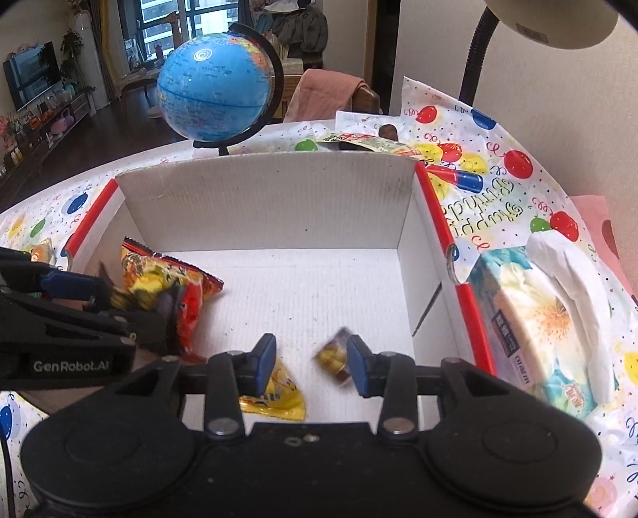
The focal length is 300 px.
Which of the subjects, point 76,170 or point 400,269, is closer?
point 400,269

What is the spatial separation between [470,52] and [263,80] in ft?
1.025

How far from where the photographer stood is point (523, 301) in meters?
0.180

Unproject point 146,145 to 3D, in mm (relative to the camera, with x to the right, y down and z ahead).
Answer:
(-1391, -1058, 2046)

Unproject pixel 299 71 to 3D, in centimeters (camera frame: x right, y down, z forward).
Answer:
(-8.3, -122.4, 152.2)

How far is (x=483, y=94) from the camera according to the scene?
51.4cm

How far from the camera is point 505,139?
0.329 meters

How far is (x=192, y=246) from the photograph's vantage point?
0.299m

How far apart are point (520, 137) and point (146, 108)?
3615 millimetres

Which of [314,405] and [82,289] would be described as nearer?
[82,289]

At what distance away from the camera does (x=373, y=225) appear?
0.276 meters

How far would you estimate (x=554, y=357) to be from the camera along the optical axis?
149mm

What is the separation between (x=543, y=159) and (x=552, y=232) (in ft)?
1.282

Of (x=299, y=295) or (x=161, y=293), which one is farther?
(x=299, y=295)

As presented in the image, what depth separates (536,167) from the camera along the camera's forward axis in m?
0.305

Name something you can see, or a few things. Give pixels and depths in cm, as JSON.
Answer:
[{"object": "yellow sachet", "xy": [279, 395], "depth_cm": 19.5}, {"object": "small brown sweet", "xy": [333, 357], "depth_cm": 22.9}]

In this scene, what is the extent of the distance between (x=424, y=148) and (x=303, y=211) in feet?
0.888

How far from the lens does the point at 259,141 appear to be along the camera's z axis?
457mm
